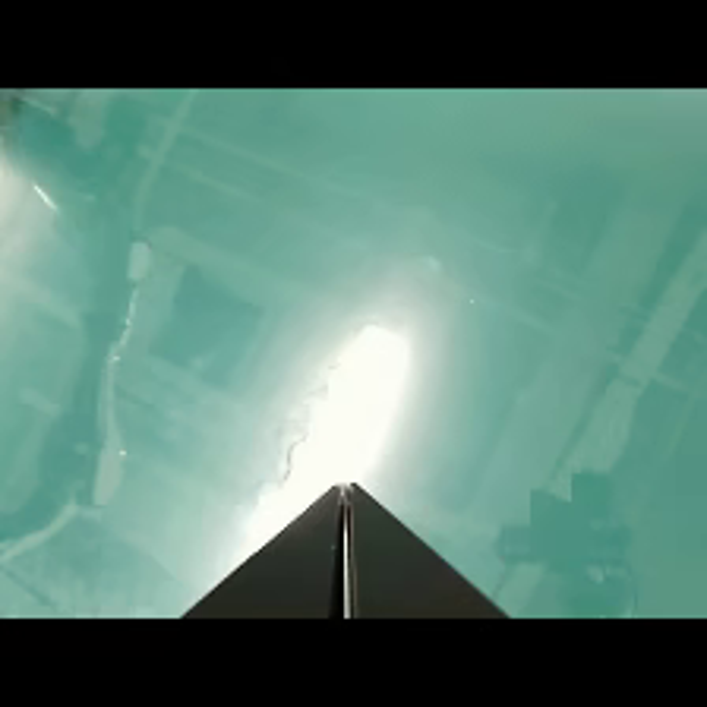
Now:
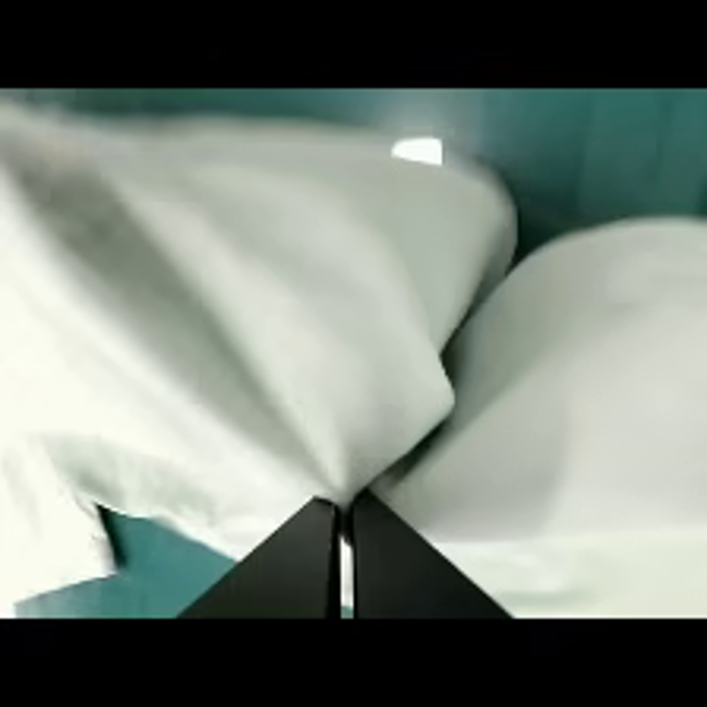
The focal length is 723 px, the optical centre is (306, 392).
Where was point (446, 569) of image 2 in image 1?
on the gripper
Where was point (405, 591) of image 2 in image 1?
on the gripper
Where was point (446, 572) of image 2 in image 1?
on the gripper
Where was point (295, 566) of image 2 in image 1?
on the gripper
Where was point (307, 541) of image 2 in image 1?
on the gripper
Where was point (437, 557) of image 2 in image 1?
on the gripper
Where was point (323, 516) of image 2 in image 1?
on the gripper
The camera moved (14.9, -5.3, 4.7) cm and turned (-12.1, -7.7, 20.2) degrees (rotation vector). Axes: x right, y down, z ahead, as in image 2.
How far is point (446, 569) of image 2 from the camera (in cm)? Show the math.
In image 1: it moves with the camera, so can't triangulate
Depth ≈ 11.9 cm
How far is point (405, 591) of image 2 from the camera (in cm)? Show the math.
In image 1: it moves with the camera, so can't triangulate
Depth ≈ 11.1 cm
